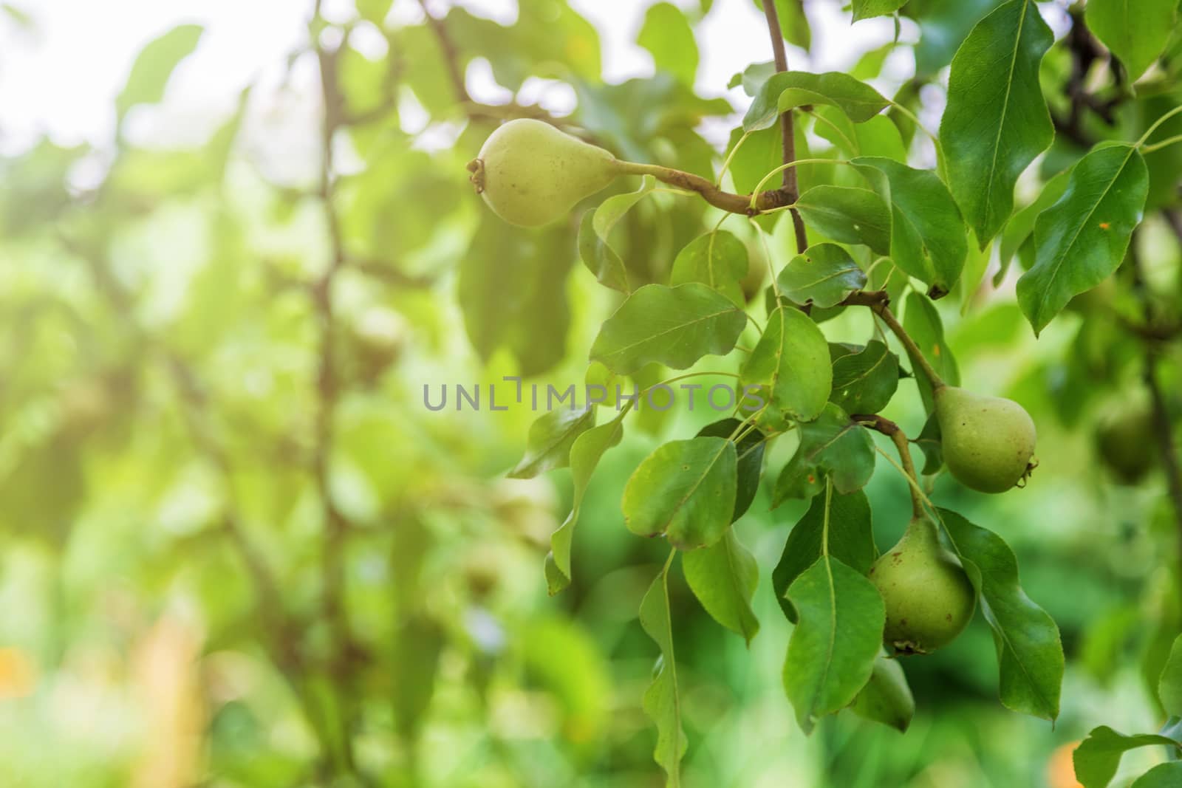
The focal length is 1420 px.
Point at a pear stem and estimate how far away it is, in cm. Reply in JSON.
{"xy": [707, 189], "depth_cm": 47.8}
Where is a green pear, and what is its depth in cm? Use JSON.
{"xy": [538, 171], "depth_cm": 48.7}
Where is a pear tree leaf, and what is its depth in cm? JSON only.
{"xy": [1010, 620], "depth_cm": 45.8}
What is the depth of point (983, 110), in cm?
48.4
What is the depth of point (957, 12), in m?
0.584
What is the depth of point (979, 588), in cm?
45.6
